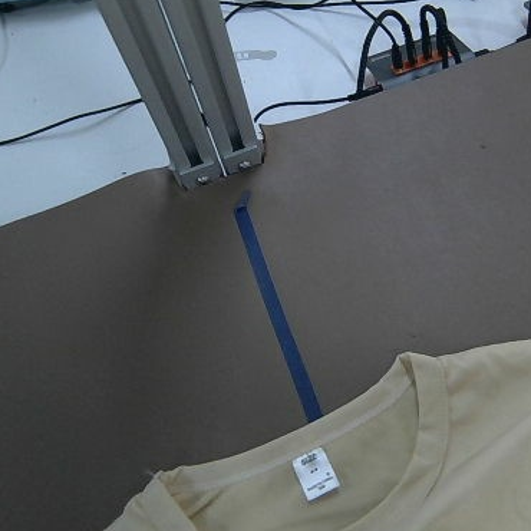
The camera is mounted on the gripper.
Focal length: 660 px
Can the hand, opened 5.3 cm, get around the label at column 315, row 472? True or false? true
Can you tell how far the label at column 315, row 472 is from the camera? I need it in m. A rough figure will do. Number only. 0.39
